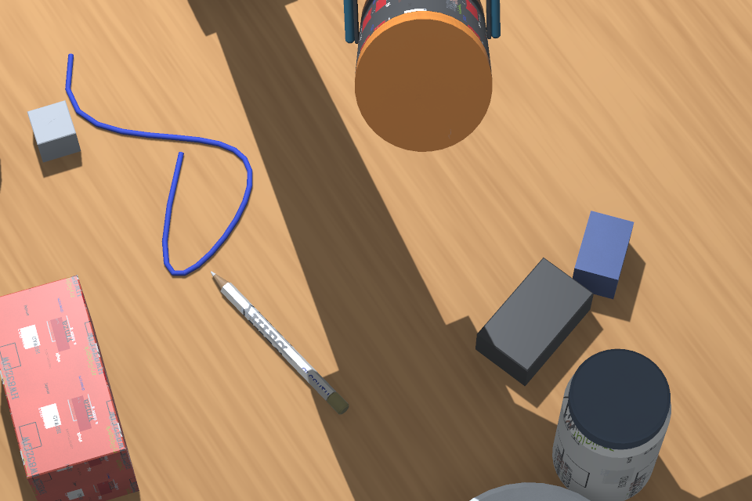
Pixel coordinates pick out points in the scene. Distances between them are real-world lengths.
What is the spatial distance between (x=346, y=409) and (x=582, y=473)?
16.1 centimetres

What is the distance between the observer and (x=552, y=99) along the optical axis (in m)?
1.465

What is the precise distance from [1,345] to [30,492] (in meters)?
0.104

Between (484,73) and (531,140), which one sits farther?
(531,140)

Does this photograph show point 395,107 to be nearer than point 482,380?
Yes

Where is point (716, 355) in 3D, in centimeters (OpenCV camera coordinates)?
(22.0, 6.8, 138.6)

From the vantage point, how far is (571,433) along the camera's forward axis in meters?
1.266

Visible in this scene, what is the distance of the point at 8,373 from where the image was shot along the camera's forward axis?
1298 millimetres

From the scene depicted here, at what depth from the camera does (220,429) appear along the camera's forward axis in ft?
4.481

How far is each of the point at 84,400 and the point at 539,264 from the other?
1.004 ft

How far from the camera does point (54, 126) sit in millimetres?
1428

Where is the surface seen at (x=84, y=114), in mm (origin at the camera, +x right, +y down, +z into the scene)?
(-197, -92, 1457)

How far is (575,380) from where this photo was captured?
4.127 feet

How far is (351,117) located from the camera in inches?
57.48

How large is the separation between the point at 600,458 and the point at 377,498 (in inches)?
6.22

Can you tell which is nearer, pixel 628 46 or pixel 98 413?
pixel 98 413

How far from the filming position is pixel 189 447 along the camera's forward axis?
4.464 ft

